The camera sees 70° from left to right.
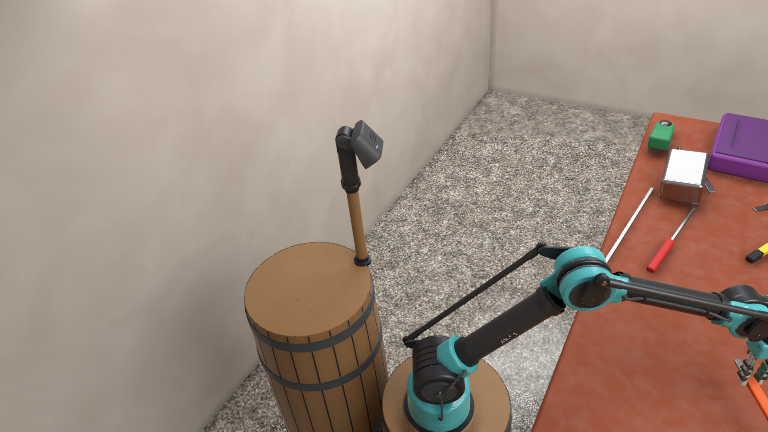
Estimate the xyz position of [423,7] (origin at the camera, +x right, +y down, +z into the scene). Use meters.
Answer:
(0.222, -1.174, 3.096)

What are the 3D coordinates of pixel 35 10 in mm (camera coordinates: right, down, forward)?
(-847, -499, 1336)

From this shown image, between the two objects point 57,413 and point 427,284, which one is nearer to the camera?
point 57,413

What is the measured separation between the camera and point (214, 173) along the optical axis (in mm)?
2010

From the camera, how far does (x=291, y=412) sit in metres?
1.666

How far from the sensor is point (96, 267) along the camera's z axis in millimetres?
1678

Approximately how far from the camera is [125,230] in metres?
1.735

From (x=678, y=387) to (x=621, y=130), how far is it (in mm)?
2716

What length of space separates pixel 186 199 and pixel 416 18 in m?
1.769

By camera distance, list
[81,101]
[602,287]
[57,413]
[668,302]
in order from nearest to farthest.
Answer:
[602,287] → [668,302] → [81,101] → [57,413]

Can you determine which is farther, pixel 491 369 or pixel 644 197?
pixel 644 197

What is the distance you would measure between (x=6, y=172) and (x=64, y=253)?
0.294m

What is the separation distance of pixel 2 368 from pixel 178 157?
78.5 centimetres

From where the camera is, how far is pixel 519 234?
10.225ft

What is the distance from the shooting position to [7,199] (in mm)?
1396

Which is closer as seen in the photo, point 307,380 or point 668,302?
point 668,302

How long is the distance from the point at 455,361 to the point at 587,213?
218.5 centimetres

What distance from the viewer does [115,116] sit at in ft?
5.246

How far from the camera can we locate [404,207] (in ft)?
11.115

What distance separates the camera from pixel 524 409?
2299mm

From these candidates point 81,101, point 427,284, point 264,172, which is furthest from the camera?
point 427,284

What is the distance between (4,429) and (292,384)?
828mm

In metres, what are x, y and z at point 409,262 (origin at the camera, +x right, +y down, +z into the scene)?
(0.140, 0.255, 3.018)
